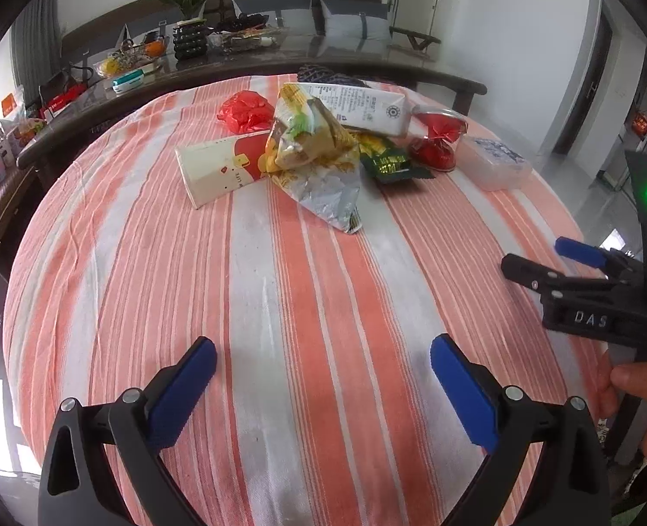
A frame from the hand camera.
So how far away from us is pixel 264,199 in this picture (cm)? Digits only.

17.7

Does pixel 380,218 appear closer to the camera than pixel 505,352 in this picture? (yes/no)

No

Pixel 186,304 is it farther from camera than pixel 318,189? (yes/no)

No

Who's farther from the camera here, pixel 359,266 or pixel 233,386?

pixel 359,266

